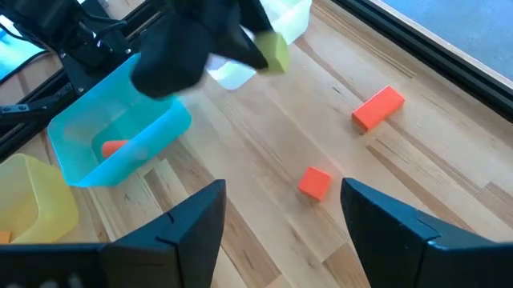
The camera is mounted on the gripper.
1. What side-to-side motion aligns the claw with the red-orange cube at (314, 184)?
Seen from the wrist camera, the red-orange cube at (314, 184) is offset from the fingertips by 5.2 cm to the right.
2. Is the separation between the orange bar at (385, 102) and the tool tip below 10 cm?
no
